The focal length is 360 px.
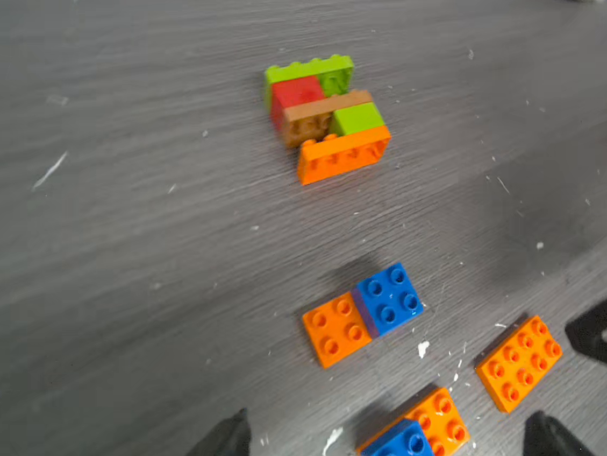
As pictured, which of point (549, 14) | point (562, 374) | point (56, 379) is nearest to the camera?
point (56, 379)

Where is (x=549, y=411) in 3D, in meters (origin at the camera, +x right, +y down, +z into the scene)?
(0.171, 0.120, 0.219)

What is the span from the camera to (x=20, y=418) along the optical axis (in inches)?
7.72

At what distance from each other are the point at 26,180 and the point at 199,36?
0.144 meters

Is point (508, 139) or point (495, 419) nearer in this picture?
point (495, 419)

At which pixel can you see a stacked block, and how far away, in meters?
(327, 117), 0.255 meters

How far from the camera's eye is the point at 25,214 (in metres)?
0.231

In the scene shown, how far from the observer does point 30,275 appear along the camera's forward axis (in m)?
0.220

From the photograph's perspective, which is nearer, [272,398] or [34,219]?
[272,398]

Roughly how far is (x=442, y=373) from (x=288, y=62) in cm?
24.8

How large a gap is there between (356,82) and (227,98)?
10.3cm

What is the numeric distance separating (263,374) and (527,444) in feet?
0.502

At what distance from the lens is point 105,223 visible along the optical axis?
0.235 metres

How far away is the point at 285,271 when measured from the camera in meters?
0.235

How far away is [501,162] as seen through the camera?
0.963ft

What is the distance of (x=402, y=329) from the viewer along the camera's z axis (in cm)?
23.0

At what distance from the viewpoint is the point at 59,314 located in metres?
0.214

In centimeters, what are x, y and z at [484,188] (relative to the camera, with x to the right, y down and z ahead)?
(15.3, -3.2, 28.1)
